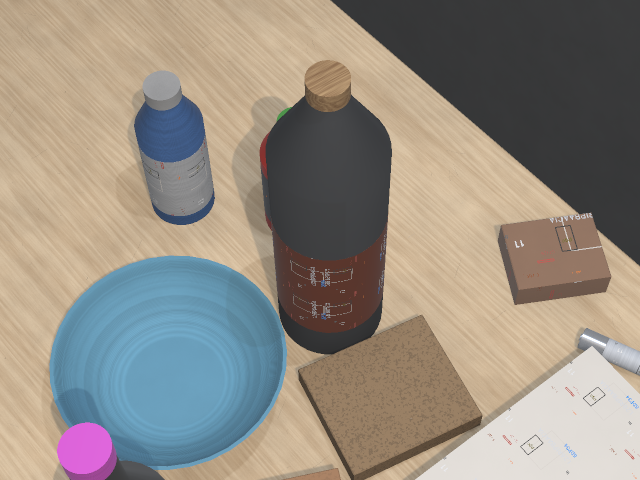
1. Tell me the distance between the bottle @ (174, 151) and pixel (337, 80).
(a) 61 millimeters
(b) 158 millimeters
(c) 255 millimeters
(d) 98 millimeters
c
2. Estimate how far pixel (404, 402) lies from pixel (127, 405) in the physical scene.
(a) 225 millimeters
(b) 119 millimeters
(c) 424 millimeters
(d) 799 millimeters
a
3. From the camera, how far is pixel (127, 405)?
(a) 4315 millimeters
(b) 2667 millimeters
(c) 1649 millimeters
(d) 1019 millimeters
d
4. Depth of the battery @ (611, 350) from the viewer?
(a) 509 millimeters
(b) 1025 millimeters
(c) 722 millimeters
b
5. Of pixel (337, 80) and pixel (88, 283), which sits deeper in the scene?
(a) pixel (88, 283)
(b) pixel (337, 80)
a
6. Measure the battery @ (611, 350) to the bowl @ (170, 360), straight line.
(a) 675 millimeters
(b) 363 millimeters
b
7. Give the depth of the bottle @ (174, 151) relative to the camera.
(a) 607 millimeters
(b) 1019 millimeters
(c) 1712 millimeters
b
